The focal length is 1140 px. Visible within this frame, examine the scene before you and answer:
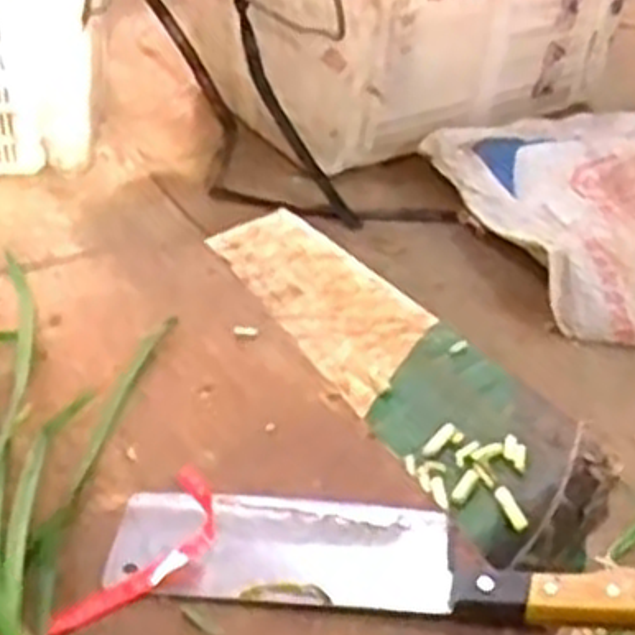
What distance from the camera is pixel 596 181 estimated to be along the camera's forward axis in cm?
151.5

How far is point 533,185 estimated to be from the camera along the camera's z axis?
1.483 metres

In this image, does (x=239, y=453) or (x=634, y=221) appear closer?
(x=239, y=453)

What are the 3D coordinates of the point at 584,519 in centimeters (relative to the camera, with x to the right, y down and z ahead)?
(15.7, 11.9, 66.6)

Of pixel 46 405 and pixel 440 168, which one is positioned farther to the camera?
pixel 440 168

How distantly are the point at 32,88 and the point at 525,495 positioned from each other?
1.040 meters

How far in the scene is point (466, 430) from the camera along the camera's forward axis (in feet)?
2.253

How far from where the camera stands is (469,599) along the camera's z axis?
0.558 metres

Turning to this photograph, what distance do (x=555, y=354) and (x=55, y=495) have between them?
0.810 metres

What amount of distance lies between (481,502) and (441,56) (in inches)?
41.84

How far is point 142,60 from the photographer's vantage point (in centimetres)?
192.3

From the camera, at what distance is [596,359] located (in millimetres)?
1318

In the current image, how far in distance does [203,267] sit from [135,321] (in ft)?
0.237

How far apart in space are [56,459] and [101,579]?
0.089 meters

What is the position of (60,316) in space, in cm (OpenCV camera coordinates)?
(-16.6, -0.1, 74.2)

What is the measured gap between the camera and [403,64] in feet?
5.112

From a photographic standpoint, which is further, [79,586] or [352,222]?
[352,222]

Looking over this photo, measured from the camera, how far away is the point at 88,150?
62.02 inches

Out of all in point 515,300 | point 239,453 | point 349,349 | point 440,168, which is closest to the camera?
point 239,453

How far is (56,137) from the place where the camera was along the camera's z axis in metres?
1.533

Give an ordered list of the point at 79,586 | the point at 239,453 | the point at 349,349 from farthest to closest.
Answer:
the point at 349,349 > the point at 239,453 > the point at 79,586

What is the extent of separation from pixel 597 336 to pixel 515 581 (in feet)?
2.721

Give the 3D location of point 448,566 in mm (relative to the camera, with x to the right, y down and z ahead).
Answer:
(67, 127, 580)
